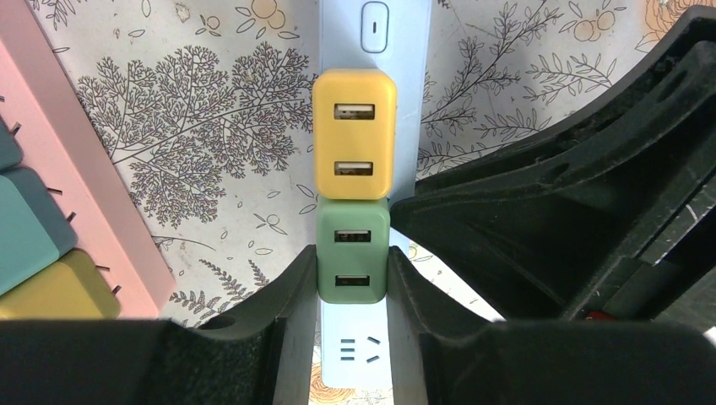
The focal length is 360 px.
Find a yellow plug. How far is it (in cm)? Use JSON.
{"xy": [354, 92], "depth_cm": 10.8}
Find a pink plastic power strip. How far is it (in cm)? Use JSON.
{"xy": [56, 137], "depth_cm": 15.4}
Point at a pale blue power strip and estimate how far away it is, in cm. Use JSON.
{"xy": [369, 41], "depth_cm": 14.1}
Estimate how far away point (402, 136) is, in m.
0.158
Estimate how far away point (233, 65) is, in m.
0.171
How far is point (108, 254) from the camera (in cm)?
17.5
